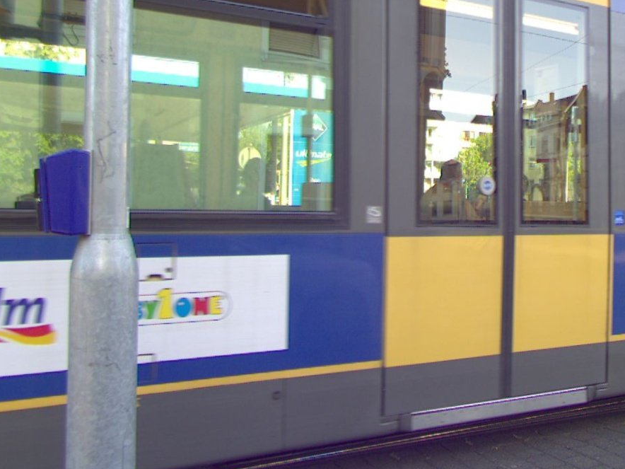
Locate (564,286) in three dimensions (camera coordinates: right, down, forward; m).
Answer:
(1.45, 0.29, 3.87)

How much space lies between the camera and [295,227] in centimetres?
320

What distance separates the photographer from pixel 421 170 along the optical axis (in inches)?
134

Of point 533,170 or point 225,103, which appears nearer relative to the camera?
point 225,103

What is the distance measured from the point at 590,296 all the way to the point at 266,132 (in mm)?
2142

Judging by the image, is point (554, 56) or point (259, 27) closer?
point (259, 27)

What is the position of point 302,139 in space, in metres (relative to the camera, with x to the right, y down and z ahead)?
(-0.04, -0.42, 3.21)

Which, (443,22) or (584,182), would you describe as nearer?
(443,22)

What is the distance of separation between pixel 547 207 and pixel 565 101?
614 millimetres

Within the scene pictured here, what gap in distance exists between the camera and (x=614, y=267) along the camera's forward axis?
4036mm

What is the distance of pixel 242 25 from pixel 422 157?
113cm

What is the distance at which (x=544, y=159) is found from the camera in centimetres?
382

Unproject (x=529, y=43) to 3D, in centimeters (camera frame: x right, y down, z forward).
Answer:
(125, -106, 385)

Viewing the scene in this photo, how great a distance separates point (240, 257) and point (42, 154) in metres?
1.56

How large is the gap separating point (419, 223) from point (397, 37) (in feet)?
9.48

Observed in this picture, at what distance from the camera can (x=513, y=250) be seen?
3.73m

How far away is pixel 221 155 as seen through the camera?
3.19m

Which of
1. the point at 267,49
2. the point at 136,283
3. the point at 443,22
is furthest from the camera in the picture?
the point at 443,22

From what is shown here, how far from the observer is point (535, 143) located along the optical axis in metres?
3.82

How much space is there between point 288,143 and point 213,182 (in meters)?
0.37

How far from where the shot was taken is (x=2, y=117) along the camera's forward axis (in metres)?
2.55

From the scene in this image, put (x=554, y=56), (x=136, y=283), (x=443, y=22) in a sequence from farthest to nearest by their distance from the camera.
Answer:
1. (x=554, y=56)
2. (x=443, y=22)
3. (x=136, y=283)

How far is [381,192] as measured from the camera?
629cm
